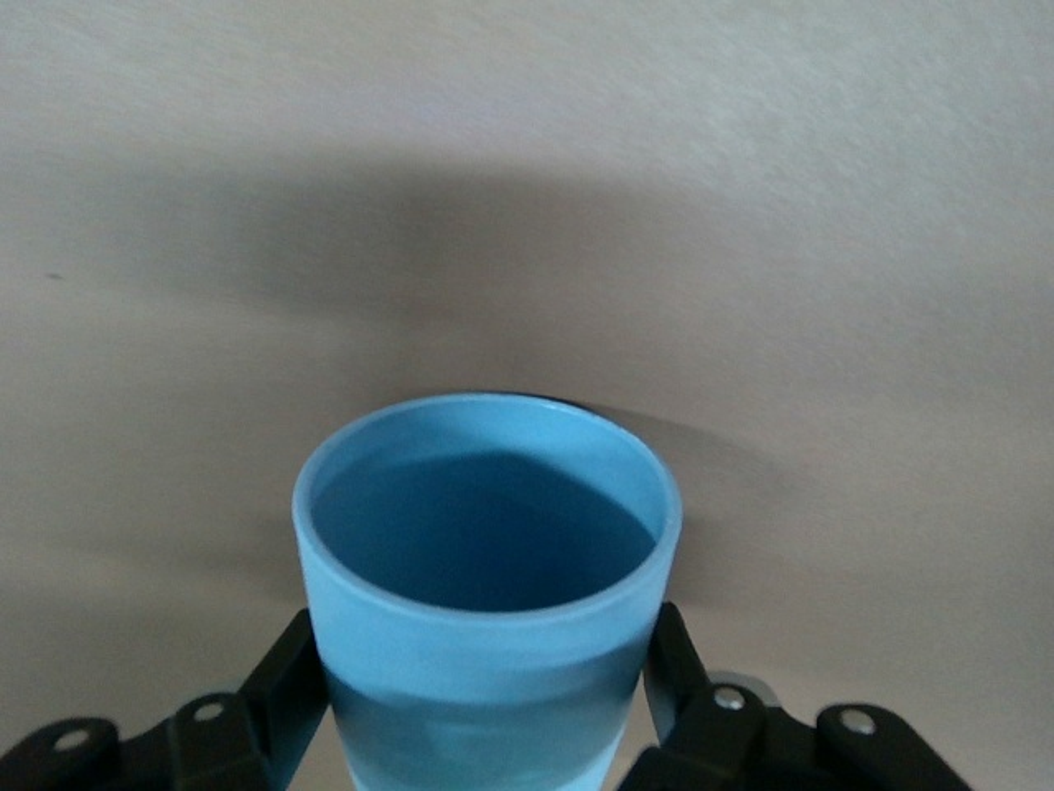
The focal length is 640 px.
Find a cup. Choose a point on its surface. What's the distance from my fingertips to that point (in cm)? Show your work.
Where the fingertips would meet: at (489, 630), depth ≈ 16.4 cm
Cup: at (488, 534), depth ≈ 17.2 cm
Forward = object depth − fingertip depth = 17.2 − 16.4 = 0.8 cm
Right of the fingertips ≈ -0.1 cm
Down from the fingertips ≈ -2.3 cm
Straight-line distance = √(forward² + right² + down²) = √(0.8² + (-0.1)² + (-2.3)²) = 2.4 cm
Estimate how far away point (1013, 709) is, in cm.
18.2
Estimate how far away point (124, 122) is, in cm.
14.6
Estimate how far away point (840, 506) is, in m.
0.164
